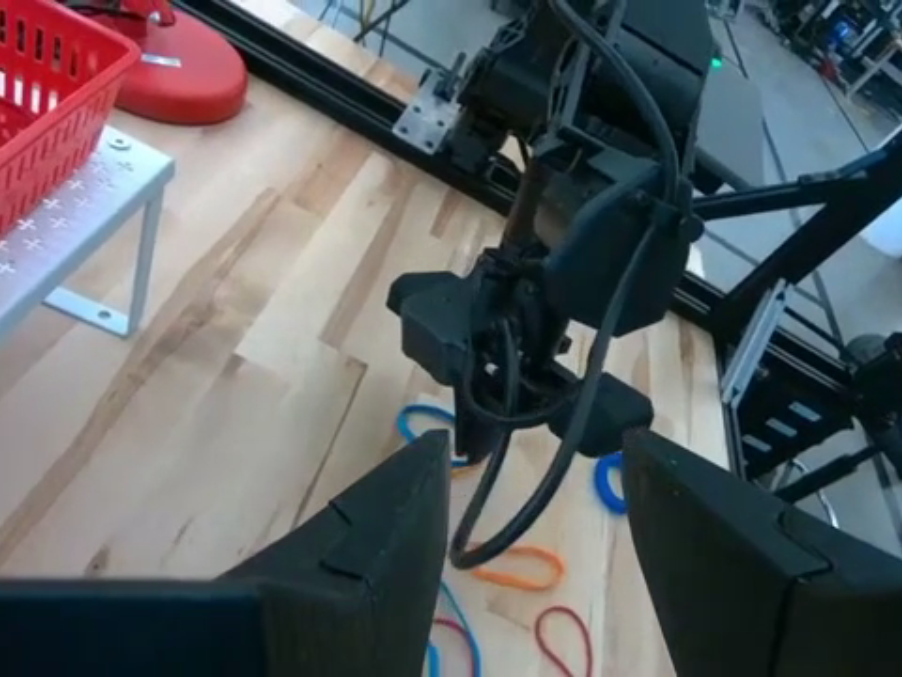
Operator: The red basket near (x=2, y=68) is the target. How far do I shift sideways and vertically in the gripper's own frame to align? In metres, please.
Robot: left 0.221 metres / up 0.079 metres
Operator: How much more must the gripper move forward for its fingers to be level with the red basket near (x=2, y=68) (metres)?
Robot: 0.190 metres
